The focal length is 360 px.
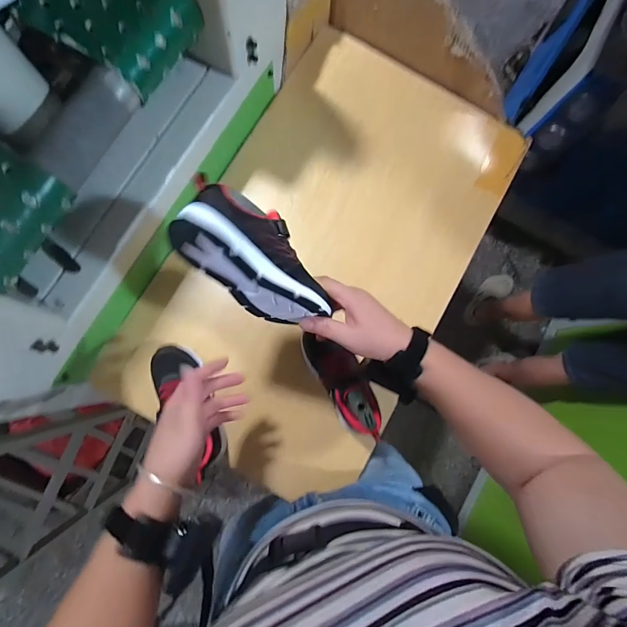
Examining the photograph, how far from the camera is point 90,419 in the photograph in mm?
954

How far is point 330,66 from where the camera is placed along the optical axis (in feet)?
2.311

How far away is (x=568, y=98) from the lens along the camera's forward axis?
0.906 metres

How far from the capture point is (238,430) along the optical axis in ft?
1.962

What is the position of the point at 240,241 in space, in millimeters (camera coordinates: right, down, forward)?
(-70, -70, 353)

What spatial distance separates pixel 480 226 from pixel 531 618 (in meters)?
0.606

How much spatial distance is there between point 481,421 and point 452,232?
1.291 feet

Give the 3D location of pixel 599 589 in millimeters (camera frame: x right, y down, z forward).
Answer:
(176, 170, 223)

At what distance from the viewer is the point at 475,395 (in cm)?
39.5

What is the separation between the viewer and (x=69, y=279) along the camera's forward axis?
0.490 metres

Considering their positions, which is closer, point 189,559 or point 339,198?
point 189,559

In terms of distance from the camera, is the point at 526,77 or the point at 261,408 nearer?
the point at 261,408

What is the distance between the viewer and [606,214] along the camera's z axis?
3.631ft

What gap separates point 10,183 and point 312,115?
505 mm

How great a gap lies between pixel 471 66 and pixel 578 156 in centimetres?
64.6

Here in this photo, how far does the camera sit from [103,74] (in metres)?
0.416

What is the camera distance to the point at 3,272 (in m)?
0.398

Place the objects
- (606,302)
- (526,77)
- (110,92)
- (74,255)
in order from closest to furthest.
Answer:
1. (110,92)
2. (74,255)
3. (606,302)
4. (526,77)

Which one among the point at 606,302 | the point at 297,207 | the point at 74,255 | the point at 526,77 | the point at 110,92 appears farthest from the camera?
the point at 526,77

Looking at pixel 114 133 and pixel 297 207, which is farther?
pixel 297 207

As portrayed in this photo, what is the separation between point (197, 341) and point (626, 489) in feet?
1.864

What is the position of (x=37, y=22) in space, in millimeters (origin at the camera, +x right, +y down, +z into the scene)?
(-329, -347, 433)

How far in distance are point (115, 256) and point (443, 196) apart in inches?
22.04
